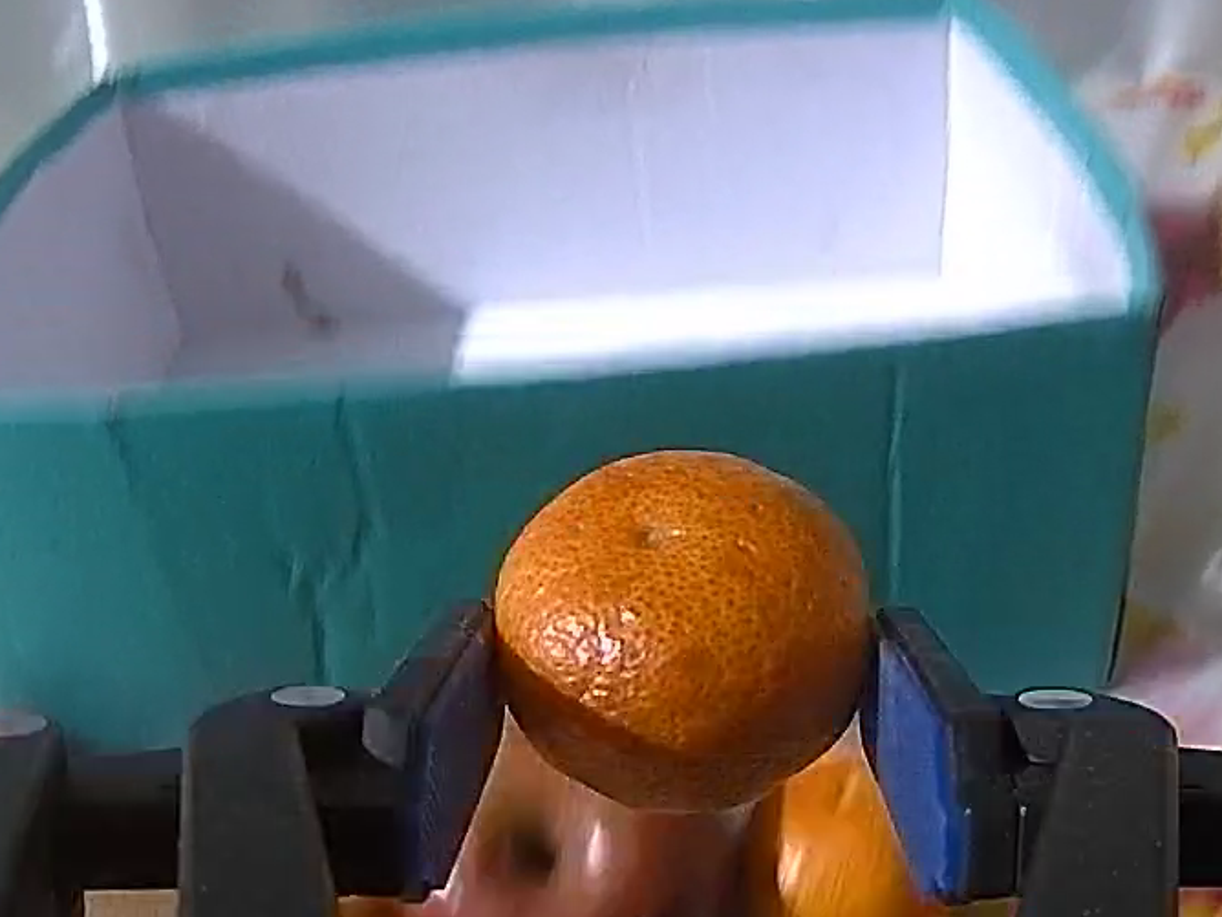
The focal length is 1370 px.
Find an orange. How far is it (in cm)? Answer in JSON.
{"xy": [681, 608], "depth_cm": 12.1}
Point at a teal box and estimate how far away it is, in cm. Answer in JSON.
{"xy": [92, 484], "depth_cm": 25.9}
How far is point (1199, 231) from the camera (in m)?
0.483
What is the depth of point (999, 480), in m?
0.266
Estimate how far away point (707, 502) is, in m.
0.131
